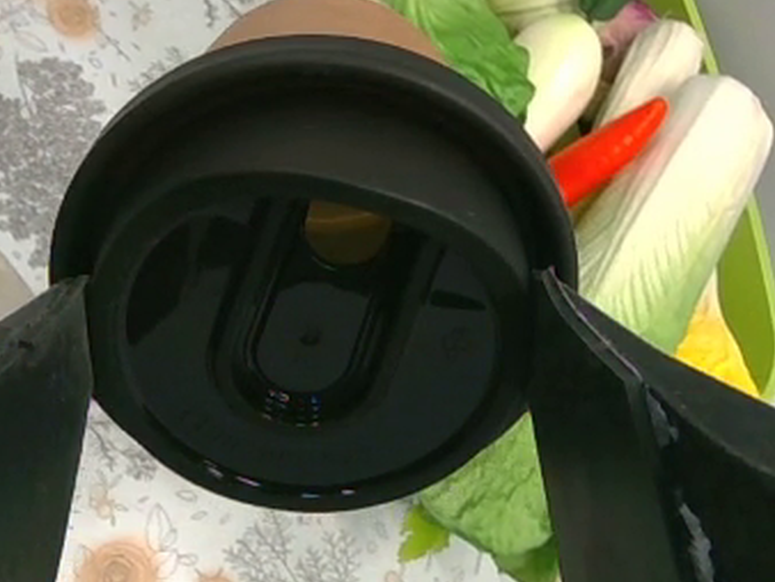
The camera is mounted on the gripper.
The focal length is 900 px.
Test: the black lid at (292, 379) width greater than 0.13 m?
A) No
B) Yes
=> A
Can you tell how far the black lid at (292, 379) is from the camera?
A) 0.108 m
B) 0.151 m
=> B
